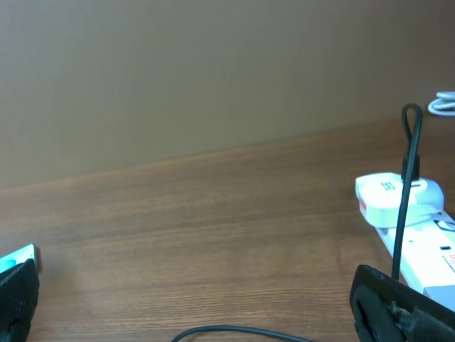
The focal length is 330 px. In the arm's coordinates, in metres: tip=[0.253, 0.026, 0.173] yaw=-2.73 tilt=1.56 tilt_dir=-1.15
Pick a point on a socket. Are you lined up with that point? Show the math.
Socket: at (434, 237)
Where the gripper would land if it went straight down: below the picture
Error right in the picture ≈ 0.184 m
Error up in the picture ≈ 0.166 m
Picture right, in the arm's axes = (cos(yaw), sin(yaw)) = (cos(-2.73), sin(-2.73)) = (-0.916, -0.400)
Picture up, in the arm's axes = (-sin(yaw), cos(yaw)) = (0.400, -0.916)
Move = error right × picture right + error up × picture up = 0.184 × (-0.916, -0.400) + 0.166 × (0.400, -0.916) = (-0.102, -0.226) m
New position = tip + move = (0.253, 0.026) + (-0.102, -0.226) = (0.151, -0.200) m
Length of the move = √((-0.102)² + (-0.226)²) = 0.248 m
Lined up (within 0.02 m)? 0.248 ≥ 0.02, so no
